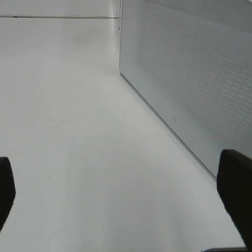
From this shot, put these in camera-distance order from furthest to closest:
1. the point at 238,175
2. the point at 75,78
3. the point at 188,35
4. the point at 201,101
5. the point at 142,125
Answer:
the point at 75,78, the point at 142,125, the point at 201,101, the point at 188,35, the point at 238,175

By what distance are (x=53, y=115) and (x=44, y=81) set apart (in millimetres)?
99

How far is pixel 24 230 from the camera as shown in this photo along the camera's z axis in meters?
0.34

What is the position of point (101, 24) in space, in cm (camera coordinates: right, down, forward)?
(-6.6, -27.1, 67.7)

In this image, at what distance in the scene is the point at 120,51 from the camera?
505 millimetres

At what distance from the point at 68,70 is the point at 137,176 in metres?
0.29

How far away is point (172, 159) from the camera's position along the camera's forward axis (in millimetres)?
424

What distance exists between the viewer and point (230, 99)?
1.023ft

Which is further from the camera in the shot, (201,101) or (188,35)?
(201,101)

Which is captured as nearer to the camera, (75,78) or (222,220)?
(222,220)

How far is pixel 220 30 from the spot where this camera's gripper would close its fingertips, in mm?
233

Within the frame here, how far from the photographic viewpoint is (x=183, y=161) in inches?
16.68

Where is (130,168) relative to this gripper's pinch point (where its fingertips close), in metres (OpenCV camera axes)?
(0.011, 0.041, 0.288)

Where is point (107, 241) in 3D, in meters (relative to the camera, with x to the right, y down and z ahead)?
(-0.024, 0.148, 0.343)

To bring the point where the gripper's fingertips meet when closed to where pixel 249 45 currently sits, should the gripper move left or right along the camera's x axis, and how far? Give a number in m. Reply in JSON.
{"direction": "right", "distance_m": 0.127}

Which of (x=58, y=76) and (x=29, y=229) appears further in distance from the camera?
(x=58, y=76)

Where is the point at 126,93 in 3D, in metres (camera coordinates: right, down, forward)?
(0.001, -0.066, 0.516)

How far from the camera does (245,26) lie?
256 mm

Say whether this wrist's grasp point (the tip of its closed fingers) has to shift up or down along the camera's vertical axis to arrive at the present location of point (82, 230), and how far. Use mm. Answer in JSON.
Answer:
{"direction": "down", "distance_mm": 112}

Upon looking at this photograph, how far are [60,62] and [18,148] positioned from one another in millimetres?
232

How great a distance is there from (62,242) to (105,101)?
0.838 feet

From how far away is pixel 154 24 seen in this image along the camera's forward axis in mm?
380

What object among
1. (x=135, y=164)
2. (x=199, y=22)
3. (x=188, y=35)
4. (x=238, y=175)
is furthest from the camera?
(x=135, y=164)

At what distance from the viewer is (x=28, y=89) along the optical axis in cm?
51.0

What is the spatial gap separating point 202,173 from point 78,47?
40.0 centimetres

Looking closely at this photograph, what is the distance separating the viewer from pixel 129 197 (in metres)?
0.38

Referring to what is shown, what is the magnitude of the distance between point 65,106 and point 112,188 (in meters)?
0.19
